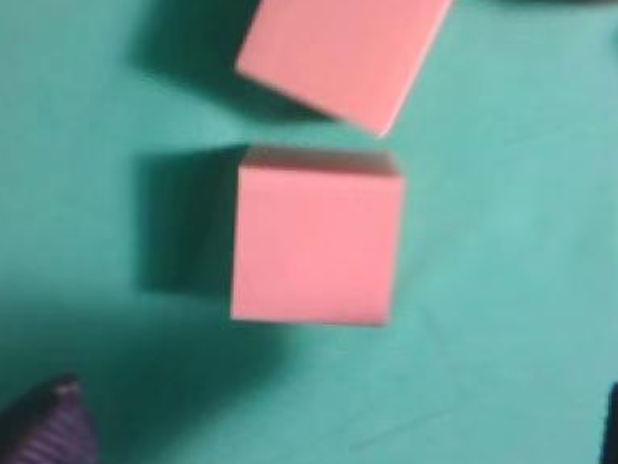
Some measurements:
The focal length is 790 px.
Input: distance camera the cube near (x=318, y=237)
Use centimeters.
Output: That's 15.9 centimeters.
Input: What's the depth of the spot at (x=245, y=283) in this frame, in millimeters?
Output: Around 162 millimeters.
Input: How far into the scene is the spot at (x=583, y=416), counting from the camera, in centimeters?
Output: 20.3 centimeters, roughly.
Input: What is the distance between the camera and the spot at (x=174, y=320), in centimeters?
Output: The spot at (x=174, y=320) sits about 19.5 centimeters away.
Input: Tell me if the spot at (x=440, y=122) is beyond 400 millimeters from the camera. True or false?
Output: false
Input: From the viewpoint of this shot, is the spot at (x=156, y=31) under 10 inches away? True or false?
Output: true
